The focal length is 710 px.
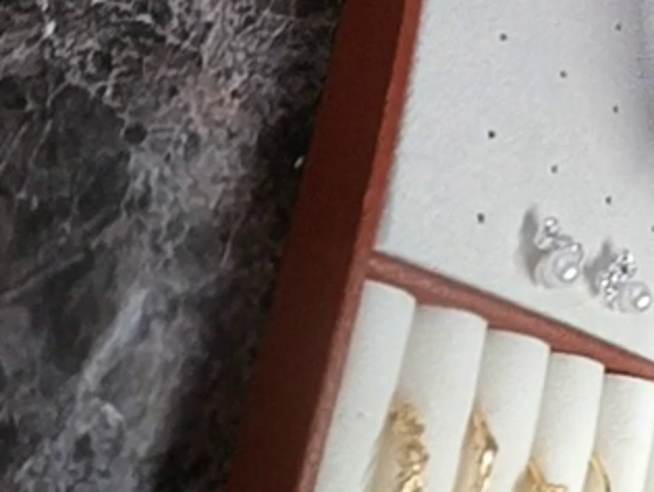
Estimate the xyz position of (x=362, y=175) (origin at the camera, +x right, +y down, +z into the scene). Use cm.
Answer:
(0.5, -1.0, 10.0)

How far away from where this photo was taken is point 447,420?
0.102 meters

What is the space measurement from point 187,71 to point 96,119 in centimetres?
1.7

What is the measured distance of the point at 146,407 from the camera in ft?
0.334

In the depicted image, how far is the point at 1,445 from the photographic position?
9.1 centimetres

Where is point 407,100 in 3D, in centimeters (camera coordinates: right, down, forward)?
(1.2, -2.1, 10.4)

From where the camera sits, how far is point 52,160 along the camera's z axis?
100 mm

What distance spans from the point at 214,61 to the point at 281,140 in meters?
0.017

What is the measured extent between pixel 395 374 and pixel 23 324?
0.175 ft

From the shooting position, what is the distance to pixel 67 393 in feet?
0.316

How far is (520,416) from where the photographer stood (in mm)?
109

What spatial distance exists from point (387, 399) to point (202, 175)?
0.147ft

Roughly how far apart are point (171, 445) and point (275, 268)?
3.2cm

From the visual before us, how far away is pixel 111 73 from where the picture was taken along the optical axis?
105 mm

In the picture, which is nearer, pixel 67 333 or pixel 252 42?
pixel 67 333

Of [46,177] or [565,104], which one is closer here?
[46,177]

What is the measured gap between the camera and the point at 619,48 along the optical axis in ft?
0.427

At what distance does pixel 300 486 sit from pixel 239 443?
0.021m

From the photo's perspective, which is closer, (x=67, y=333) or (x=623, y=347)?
(x=67, y=333)

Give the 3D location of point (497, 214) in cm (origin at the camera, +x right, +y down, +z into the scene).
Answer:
(2.6, -0.5, 10.9)

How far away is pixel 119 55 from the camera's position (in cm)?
10.6
